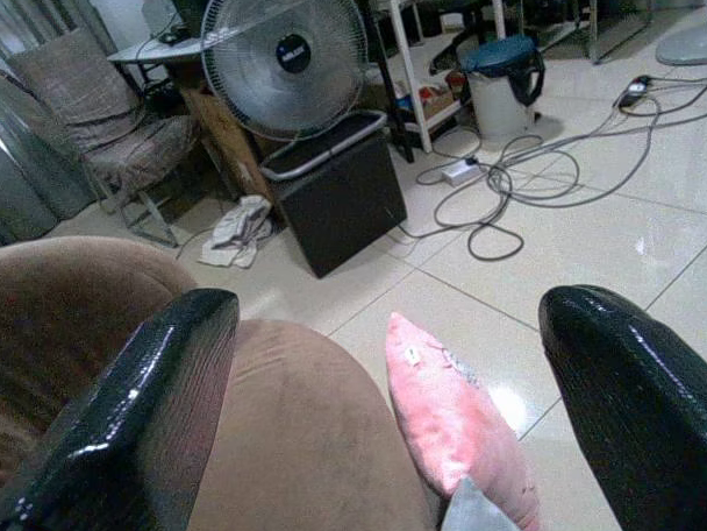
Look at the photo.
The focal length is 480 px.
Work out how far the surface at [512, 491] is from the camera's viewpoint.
Approximately 0.621 metres.

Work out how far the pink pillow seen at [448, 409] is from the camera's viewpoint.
Approximately 0.586 metres.

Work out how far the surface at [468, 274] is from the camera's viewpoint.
Approximately 1.265 metres.

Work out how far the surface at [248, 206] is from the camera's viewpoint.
Approximately 1.757 metres.

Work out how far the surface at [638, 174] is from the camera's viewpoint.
Approximately 1.357 metres.

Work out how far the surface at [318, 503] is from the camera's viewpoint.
Approximately 0.500 metres.

